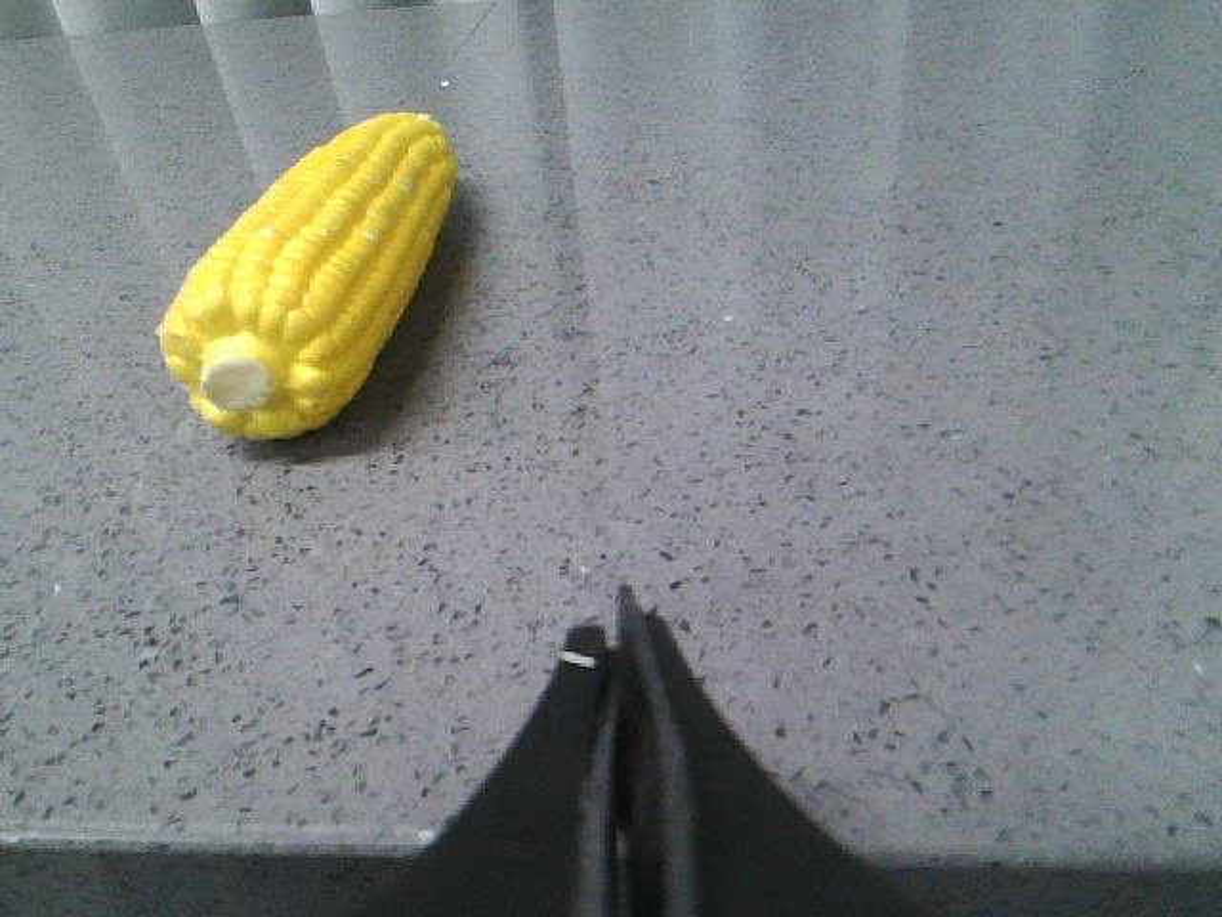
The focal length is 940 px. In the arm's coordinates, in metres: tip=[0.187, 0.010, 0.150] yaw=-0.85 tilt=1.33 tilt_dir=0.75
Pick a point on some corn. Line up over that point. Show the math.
Corn: pixel (273, 333)
Going straight down, the gripper lands at: (663, 883)
Gap right in the image ≈ -0.079 m
Gap up in the image ≈ 0.111 m
Image right, in the arm's axes = (cos(yaw), sin(yaw)) = (cos(-0.85), sin(-0.85)) = (0.660, -0.751)
Image up, in the arm's axes = (-sin(yaw), cos(yaw)) = (0.751, 0.660)
Move = gap right * image right + gap up * image up = -0.079 * (0.660, -0.751) + 0.111 * (0.751, 0.660) = (0.031, 0.133) m
Goal = tip + move = (0.187, 0.010) + (0.031, 0.133) = (0.218, 0.143) m
Length of the move = sqrt(0.031^2 + 0.133^2) = 0.137 m
Already lined up (within 0.02 m)? 0.137 >= 0.02, so no
